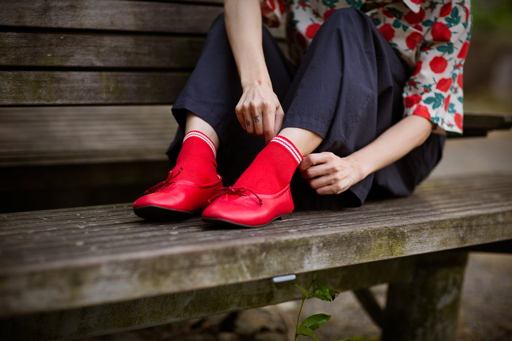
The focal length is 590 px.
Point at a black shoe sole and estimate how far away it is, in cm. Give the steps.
Position in the image: (238, 224)
Edges: (204, 221), (287, 217)
Size in pixels = √((287 − 204)² + (221 − 217)²) = 83 px
Physical size ≈ 16.5 cm
Depth = focal length × physical size / size in pixels = 590 × 16.5 / 83 = 117.3 cm
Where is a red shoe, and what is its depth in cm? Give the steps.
Position in the image: (247, 207)
Edges: (203, 210), (292, 203)
Size in pixels = √((292 − 203)² + (210 − 203)²) = 89 px
Physical size ≈ 18.4 cm
Depth = focal length × physical size / size in pixels = 590 × 18.4 / 89 = 122.0 cm
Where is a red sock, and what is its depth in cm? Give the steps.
Position in the image: (271, 167)
Edges: (248, 188), (294, 146)
Size in pixels = √((294 − 248)² + (188 − 146)²) = 62 px
Physical size ≈ 13.7 cm
Depth = focal length × physical size / size in pixels = 590 × 13.7 / 62 = 130.4 cm
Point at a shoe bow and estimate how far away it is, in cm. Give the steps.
Position in the image: (234, 192)
Edges: (210, 198), (260, 198)
Size in pixels = 260 − 210 = 50 px
Physical size ≈ 10.6 cm
Depth = focal length × physical size / size in pixels = 590 × 10.6 / 50 = 125.1 cm
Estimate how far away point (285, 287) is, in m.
1.483
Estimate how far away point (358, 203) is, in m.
1.470
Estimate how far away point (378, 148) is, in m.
1.477
